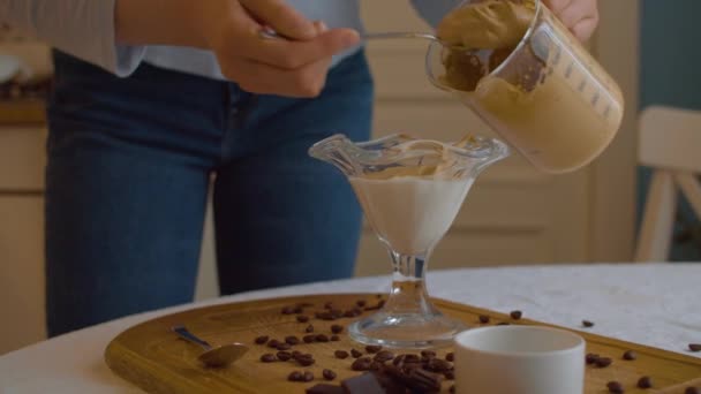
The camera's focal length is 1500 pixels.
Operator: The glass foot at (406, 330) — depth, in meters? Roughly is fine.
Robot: 1.09m
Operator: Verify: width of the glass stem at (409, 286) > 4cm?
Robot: No
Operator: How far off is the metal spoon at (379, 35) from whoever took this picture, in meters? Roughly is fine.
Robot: 1.03m
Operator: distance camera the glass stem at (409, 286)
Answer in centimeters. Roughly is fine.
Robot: 113cm
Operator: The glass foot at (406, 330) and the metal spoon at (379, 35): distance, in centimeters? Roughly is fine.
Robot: 22cm
